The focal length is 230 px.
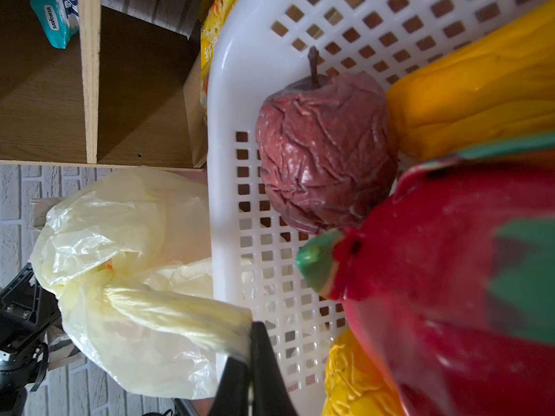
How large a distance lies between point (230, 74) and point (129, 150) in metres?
0.277

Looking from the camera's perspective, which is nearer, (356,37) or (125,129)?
(356,37)

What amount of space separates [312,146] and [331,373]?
0.398 ft

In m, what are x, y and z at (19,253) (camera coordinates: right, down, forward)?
(-0.714, 0.119, 0.568)

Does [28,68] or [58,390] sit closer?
[28,68]

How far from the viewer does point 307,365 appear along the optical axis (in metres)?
0.169

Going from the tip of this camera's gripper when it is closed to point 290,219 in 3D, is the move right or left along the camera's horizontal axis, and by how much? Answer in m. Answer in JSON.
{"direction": "right", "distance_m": 0.018}

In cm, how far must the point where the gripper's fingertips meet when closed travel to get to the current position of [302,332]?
8.3

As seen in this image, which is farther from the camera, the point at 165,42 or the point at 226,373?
the point at 165,42

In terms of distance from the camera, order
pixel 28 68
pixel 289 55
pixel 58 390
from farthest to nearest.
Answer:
pixel 58 390 → pixel 28 68 → pixel 289 55

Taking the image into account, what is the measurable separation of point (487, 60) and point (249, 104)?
4.14 inches

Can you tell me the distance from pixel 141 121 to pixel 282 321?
1.162 ft

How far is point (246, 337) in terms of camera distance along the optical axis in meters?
0.082

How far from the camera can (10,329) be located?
0.257 m

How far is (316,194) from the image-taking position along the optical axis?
0.105m

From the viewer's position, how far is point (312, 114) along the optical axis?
97 millimetres

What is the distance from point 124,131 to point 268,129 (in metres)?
0.329

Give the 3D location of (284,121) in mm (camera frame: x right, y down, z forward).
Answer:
(2, -35, 100)

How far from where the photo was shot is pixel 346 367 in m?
0.132

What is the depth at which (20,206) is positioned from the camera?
58.4cm

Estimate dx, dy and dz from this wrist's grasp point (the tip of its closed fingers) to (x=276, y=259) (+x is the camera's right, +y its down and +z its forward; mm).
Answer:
(11, -17, 62)

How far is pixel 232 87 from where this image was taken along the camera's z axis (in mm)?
136

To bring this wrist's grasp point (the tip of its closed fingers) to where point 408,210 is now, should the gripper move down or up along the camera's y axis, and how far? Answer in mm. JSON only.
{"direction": "up", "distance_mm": 48}

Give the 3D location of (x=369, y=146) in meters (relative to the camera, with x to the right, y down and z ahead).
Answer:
(0.037, -0.024, 0.101)

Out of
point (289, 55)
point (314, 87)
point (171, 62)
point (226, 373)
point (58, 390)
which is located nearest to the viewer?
point (226, 373)

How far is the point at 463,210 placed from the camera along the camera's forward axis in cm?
6.8

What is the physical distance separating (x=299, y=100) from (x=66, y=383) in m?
0.931
